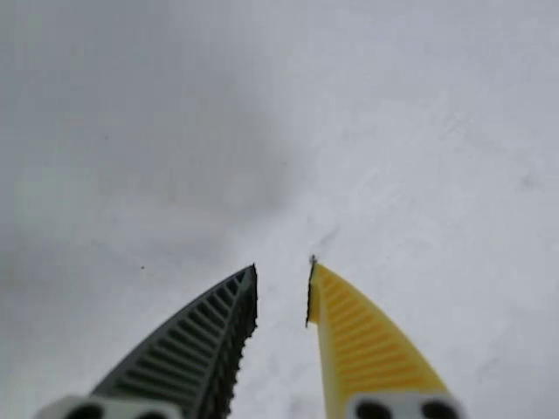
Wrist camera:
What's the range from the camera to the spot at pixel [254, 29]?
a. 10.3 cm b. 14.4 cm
b.
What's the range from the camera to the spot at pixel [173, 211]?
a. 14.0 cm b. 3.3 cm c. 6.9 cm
a.
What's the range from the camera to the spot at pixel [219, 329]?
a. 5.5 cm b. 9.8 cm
b.
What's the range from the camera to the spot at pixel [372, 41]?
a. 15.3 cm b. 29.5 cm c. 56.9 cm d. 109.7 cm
a.
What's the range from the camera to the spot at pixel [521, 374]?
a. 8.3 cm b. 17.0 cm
b.
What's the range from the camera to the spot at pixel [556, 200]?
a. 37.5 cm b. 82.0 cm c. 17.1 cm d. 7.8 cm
c.
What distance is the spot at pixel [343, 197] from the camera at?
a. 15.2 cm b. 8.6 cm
a.
